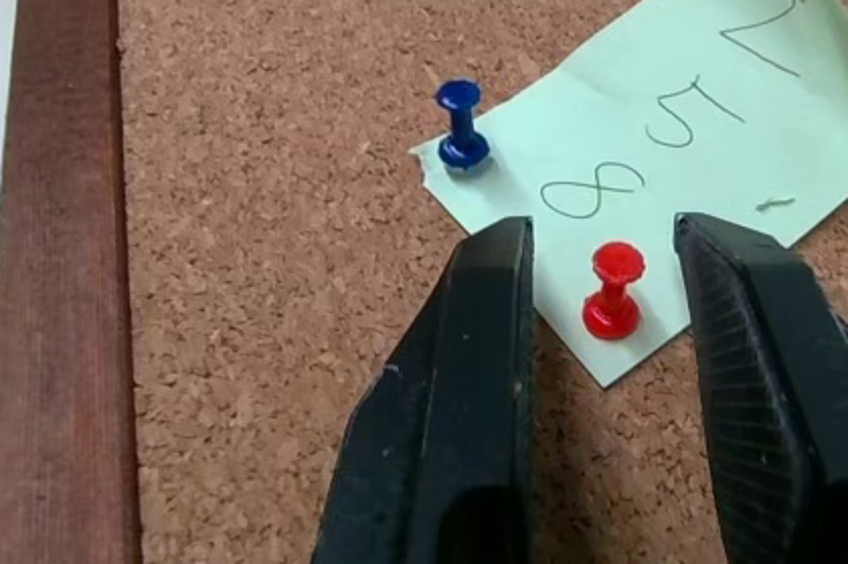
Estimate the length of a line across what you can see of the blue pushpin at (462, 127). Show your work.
Actual size ≈ 1.4 cm
Opposite edges: (460, 79), (464, 170)
Size in the image = √((464 - 460)² + (170 - 79)²) = 91 px
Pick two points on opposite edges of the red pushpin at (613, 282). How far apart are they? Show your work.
Actual size ≈ 1.3 cm
Opposite edges: (609, 340), (617, 242)
Size in the image = √((617 - 609)² + (340 - 242)²) = 98 px
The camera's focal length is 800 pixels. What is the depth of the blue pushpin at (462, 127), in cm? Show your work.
Distance = focal length · actual size / size in the image = 800 · 1.4 / 91 = 12.3 cm
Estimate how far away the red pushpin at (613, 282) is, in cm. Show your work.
Distance = focal length · actual size / size in the image = 800 · 1.3 / 98 = 10.6 cm
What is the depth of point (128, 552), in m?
0.091
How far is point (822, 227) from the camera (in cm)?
12.1
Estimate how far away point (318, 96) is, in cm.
14.0
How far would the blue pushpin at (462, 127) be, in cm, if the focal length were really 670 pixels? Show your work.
Distance = focal length · actual size / size in the image = 670 · 1.4 / 91 = 10.3 cm
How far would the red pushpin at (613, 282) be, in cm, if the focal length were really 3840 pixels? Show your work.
Distance = focal length · actual size / size in the image = 3840 · 1.3 / 98 = 50.9 cm
